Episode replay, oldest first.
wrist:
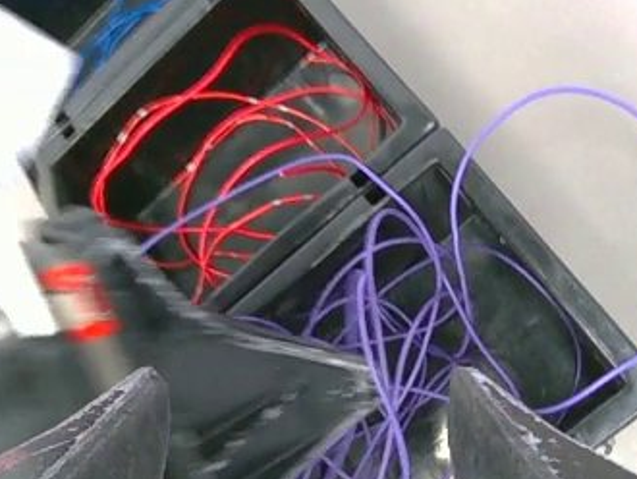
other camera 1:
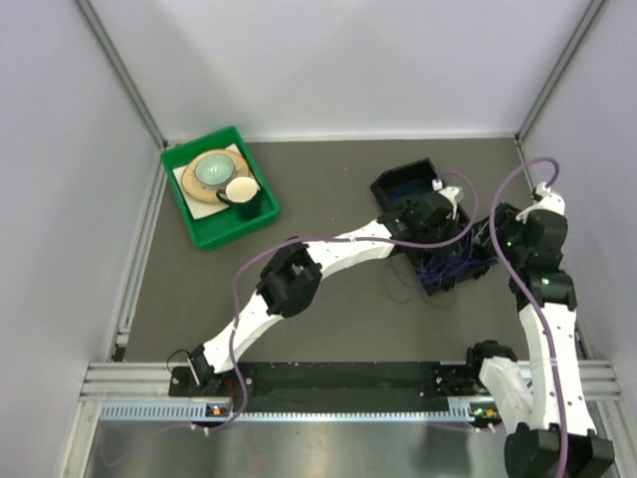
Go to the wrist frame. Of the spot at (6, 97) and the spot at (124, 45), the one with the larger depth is the spot at (124, 45).
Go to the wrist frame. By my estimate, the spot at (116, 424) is 4 inches from the camera.
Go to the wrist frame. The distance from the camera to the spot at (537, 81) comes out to 14 inches.
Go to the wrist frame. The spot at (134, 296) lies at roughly 8 inches from the camera.
